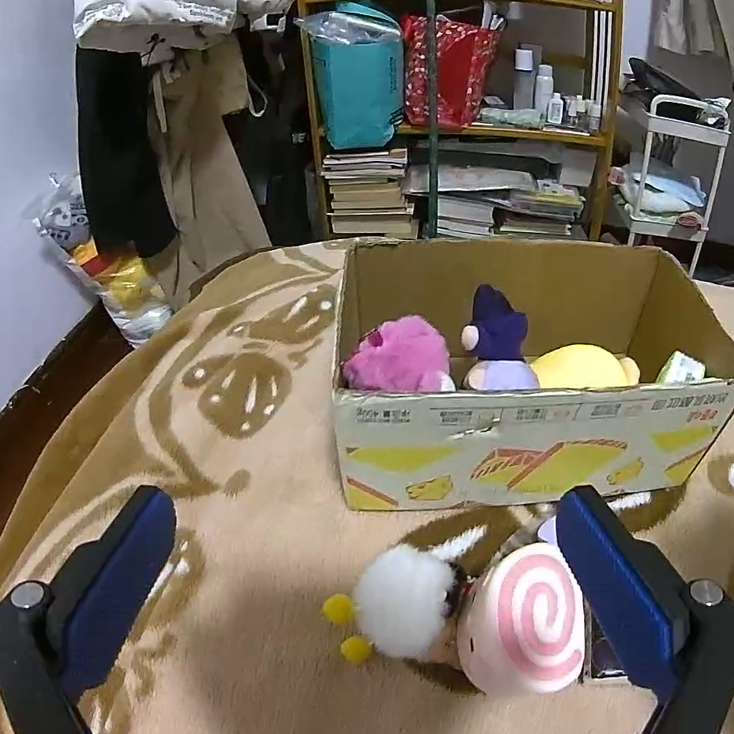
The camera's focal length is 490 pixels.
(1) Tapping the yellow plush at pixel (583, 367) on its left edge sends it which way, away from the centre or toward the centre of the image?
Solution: Away from the centre.
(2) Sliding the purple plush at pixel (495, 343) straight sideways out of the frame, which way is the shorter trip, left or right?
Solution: Right.
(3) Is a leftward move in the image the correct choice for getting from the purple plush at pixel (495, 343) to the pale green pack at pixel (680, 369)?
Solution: No.
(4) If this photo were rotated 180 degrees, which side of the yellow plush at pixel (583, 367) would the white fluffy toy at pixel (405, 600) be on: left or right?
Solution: Right.
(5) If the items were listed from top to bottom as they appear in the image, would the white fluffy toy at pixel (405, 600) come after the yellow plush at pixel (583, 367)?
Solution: Yes.
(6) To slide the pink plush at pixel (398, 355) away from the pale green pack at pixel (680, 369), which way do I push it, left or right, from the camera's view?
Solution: Left.
